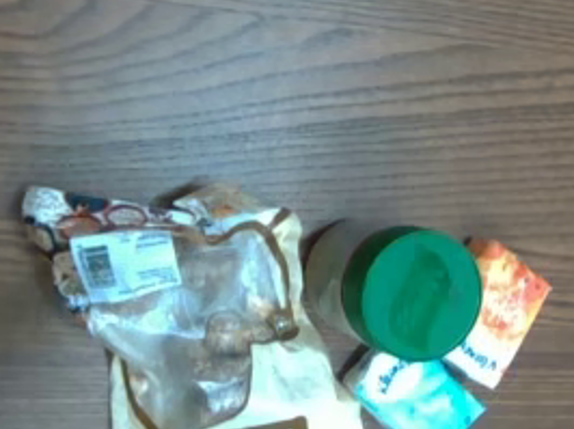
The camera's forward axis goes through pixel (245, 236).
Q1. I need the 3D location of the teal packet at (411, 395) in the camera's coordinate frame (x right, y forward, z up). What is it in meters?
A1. (0.096, 0.406, -0.092)

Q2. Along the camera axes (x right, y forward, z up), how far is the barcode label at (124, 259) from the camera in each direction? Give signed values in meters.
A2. (-0.059, 0.346, -0.011)

